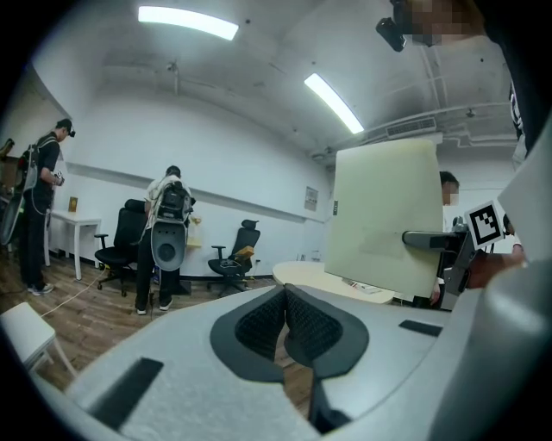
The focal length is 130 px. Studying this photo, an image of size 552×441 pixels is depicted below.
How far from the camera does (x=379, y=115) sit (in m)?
1.60

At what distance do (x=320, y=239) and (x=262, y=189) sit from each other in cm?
199.5

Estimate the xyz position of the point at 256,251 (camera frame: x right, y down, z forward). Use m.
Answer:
(-0.432, 0.614, 2.471)

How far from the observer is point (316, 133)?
231.0 cm

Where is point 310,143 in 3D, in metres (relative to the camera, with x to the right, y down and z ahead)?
(0.697, -1.728, 2.621)

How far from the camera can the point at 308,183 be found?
3.01 meters

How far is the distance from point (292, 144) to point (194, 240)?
9.007ft

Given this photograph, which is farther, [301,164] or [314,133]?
[301,164]

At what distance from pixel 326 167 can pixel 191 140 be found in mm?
3231

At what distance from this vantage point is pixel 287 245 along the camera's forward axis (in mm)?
2881

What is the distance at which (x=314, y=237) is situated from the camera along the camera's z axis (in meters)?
3.22

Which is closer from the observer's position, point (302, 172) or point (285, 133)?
point (285, 133)

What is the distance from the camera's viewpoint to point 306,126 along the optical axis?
2178 mm

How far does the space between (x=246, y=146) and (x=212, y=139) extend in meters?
0.60

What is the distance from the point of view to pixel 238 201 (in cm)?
224.0

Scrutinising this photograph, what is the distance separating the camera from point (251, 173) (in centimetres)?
223.8

